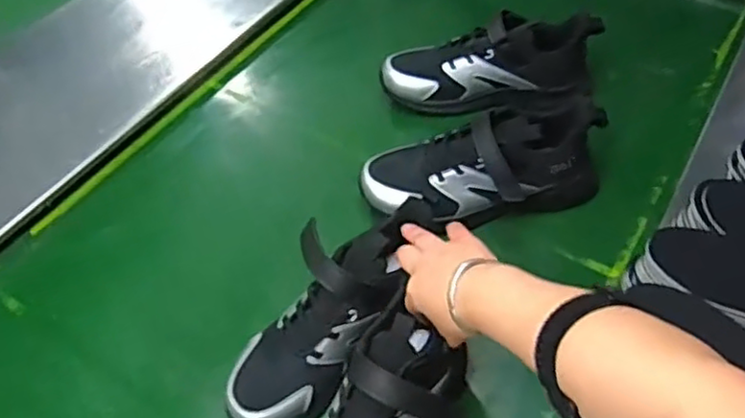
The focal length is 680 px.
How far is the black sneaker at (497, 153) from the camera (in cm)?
68.8
